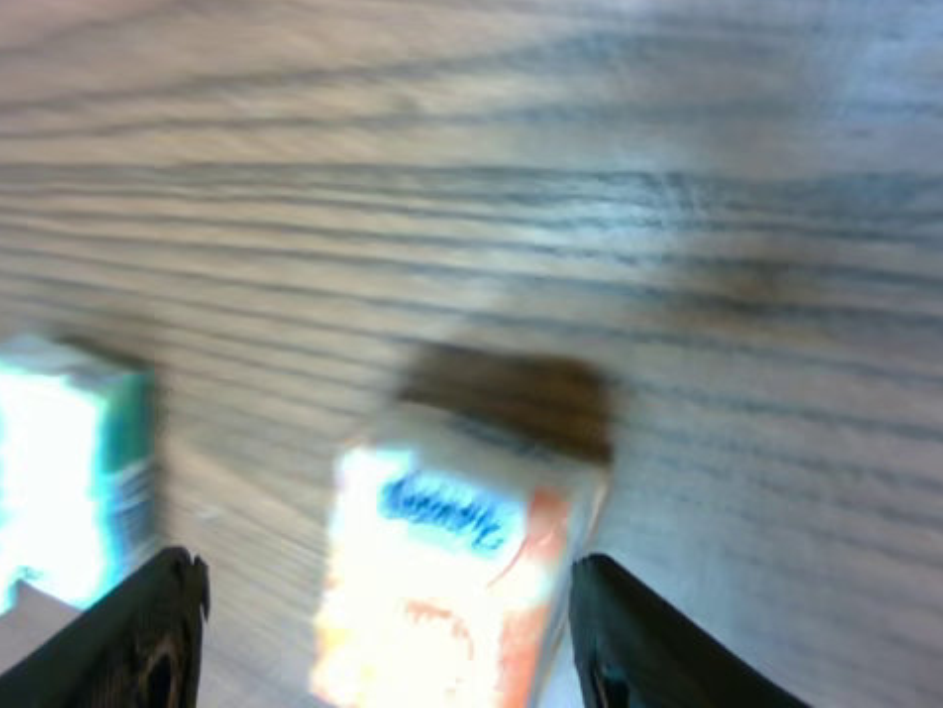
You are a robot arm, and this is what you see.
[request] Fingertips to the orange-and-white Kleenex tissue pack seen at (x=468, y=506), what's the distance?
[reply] ~32 millimeters
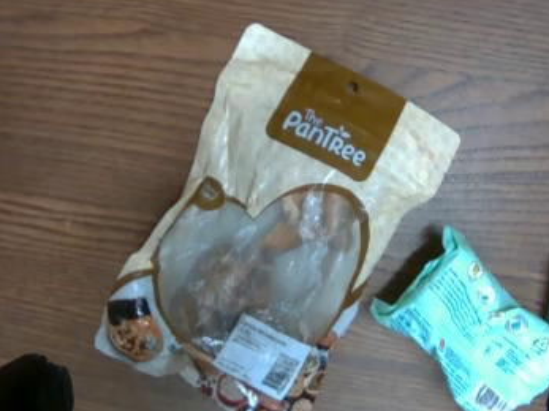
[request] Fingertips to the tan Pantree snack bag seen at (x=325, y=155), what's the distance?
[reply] ~220 millimeters
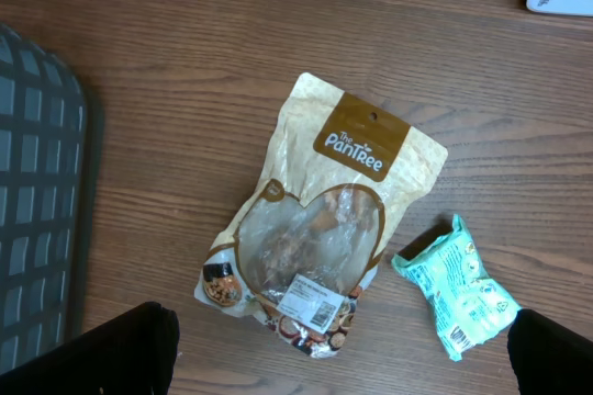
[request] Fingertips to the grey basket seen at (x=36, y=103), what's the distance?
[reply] ~281 millimeters
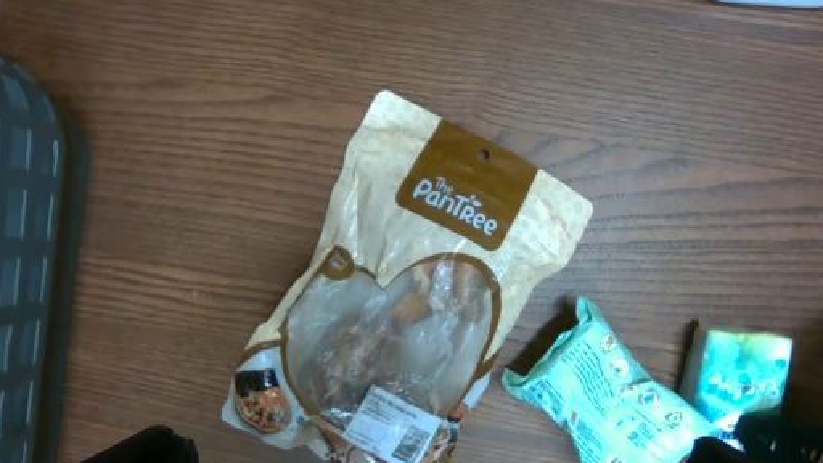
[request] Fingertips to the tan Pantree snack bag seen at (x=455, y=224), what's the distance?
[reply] ~220 millimeters
